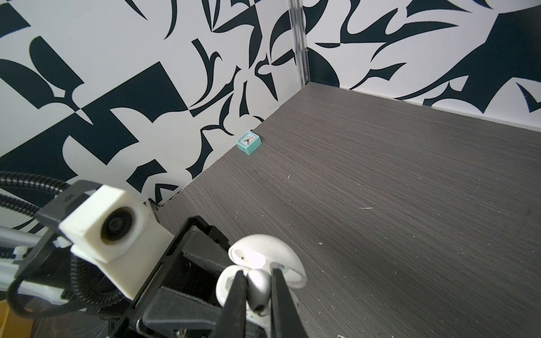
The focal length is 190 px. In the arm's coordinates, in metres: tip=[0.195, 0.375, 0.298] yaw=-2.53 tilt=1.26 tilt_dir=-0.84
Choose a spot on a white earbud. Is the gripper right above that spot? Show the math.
White earbud: pixel (257, 285)
Spot straight below the gripper: (256, 279)
Offset right in the image ~ 0.003 m
Offset up in the image ~ -0.005 m
Image right, in the arm's axes = (cos(yaw), sin(yaw)) = (cos(-2.53), sin(-2.53)) = (-0.819, -0.574)
Image up, in the arm's axes = (-sin(yaw), cos(yaw)) = (0.574, -0.819)
Move = offset right * image right + offset up * image up = 0.003 * (-0.819, -0.574) + (-0.005) * (0.574, -0.819) = (-0.005, 0.002) m
New position = tip + move = (0.195, 0.375) + (-0.005, 0.002) = (0.190, 0.377) m
Distance to move = sqrt((-0.005)**2 + 0.002**2) = 0.005 m
Lined up (within 0.02 m)? 0.005 < 0.02, so yes
